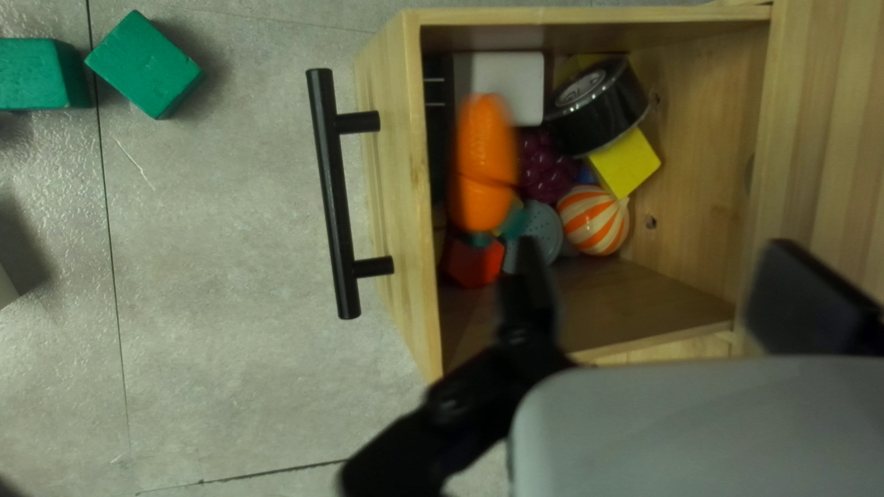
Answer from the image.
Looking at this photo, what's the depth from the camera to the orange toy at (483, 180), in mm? ~255mm
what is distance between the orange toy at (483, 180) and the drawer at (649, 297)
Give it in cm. ~12.5cm
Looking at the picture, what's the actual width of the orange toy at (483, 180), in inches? ~1.3in
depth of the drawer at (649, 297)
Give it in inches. ~11.5in
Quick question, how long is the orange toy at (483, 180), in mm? ~72mm
